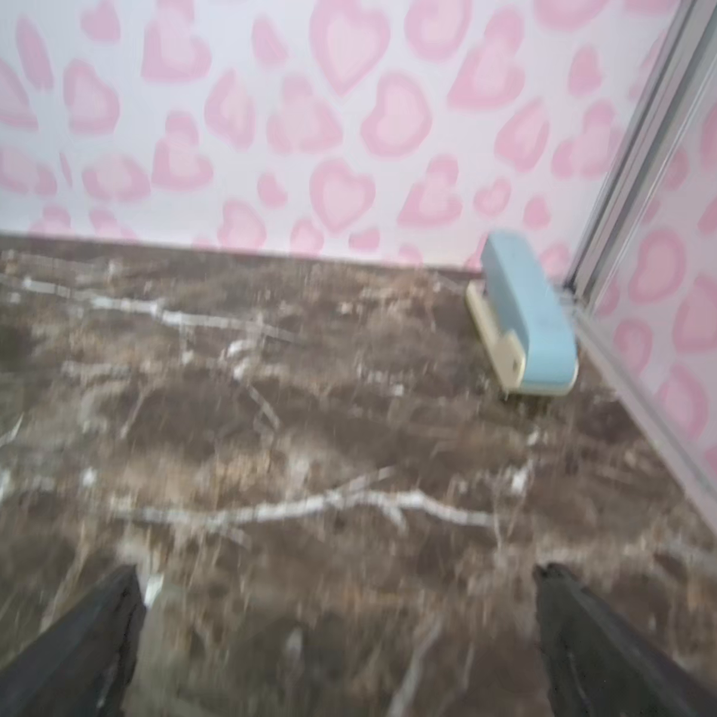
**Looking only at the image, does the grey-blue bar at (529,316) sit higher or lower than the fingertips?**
higher

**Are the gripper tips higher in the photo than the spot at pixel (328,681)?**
yes

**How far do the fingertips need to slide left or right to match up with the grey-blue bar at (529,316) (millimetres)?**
right by 132 millimetres

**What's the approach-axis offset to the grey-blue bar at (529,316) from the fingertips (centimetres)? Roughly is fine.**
20 centimetres

